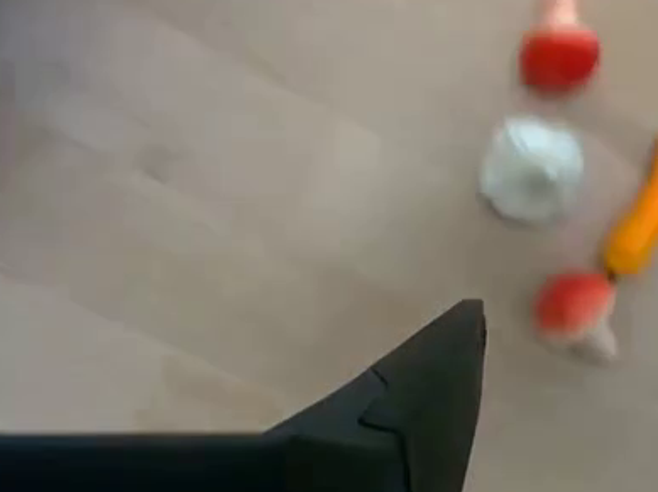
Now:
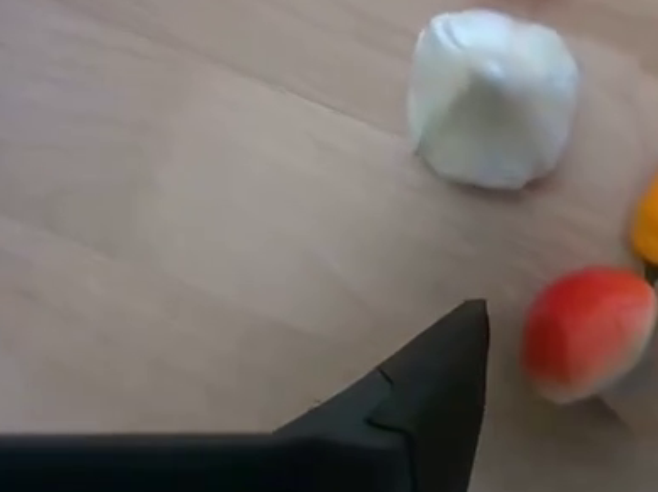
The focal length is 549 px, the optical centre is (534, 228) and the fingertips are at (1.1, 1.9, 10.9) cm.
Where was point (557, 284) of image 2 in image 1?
[559, 279]
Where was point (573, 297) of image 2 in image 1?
[569, 287]
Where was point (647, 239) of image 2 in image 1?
[611, 257]
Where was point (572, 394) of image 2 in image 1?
[566, 340]
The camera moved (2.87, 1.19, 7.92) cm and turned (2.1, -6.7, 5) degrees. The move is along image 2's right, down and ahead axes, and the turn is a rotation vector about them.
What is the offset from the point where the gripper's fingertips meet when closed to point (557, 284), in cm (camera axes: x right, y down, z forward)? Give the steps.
Same point in image 1: (559, 279)
Lens distortion: small
With the camera's turn undone = (559, 279) rotated by (-2.1, 6.7, -5) degrees = (629, 295)
Parallax in x = 629 - 557 = 72 px
Pixels from centre = 629 - 534 = 95 px
Depth = (focal length * move right - pixels from centre * move ahead) / parallax = (549 * 2.87 - 95 * 7.92) / 72 = (1575.63 - 752.4) / 72 = 823.23 / 72 = 11.4 cm
Right of the camera = (x - centre x) * depth / focal length = (557 - 534) * 11.4 / 549 = 0.5 cm
Down from the camera = (y - centre y) * depth / focal length = (284 - 228) * 11.4 / 549 = 1.2 cm
From the fingertips = (right, down, depth) - fingertips = (0.5, 1.2, 11.4) - (1.1, 1.9, 10.9) = (-0.6, -0.7, 0.5) cm
Would closing now pinch that exact spot? maybe
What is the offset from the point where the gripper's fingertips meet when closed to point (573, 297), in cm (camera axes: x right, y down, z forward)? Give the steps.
Same point in image 1: (569, 287)
Lens distortion: small
With the camera's turn undone = (569, 287) rotated by (-2.1, 6.7, -5) degrees = (641, 302)
Parallax in x = 641 - 573 = 68 px
Pixels from centre = 641 - 534 = 107 px
Depth = (focal length * move right - pixels from centre * move ahead) / parallax = (549 * 2.87 - 107 * 7.92) / 68 = (1575.63 - 847.44) / 68 = 728.19 / 68 = 10.7 cm
Right of the camera = (x - centre x) * depth / focal length = (573 - 534) * 10.7 / 549 = 0.8 cm
Down from the camera = (y - centre y) * depth / focal length = (297 - 228) * 10.7 / 549 = 1.3 cm
From the fingertips = (right, down, depth) - fingertips = (0.8, 1.3, 10.7) - (1.1, 1.9, 10.9) = (-0.3, -0.6, -0.2) cm
Would closing now pinch that exact spot? yes
